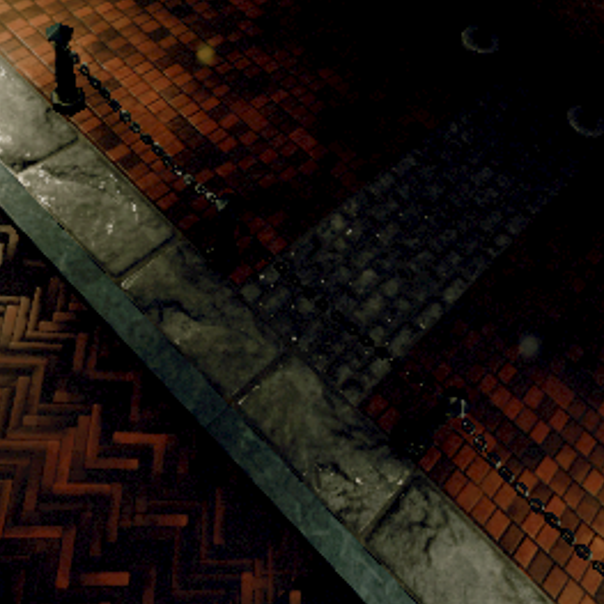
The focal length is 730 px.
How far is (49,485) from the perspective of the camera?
5.16m

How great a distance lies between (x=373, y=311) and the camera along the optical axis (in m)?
5.93

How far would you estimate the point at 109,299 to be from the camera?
5596 millimetres

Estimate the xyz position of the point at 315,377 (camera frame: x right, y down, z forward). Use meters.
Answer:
(0.12, 0.51, 5.62)

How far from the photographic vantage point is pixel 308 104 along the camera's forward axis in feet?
22.3

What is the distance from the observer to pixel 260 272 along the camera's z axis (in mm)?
5913

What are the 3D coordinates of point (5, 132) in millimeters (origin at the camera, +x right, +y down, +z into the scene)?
(-2438, -1449, 6080)

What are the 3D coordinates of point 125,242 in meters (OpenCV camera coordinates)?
(-1.36, -0.51, 5.83)

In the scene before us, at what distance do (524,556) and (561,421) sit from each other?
1.06m

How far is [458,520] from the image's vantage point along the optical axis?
534 centimetres

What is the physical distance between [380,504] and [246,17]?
15.7 feet

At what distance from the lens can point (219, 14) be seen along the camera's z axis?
7116 millimetres

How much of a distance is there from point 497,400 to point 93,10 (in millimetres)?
5127

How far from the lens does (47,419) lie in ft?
17.5

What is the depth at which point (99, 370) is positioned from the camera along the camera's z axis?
18.1 ft
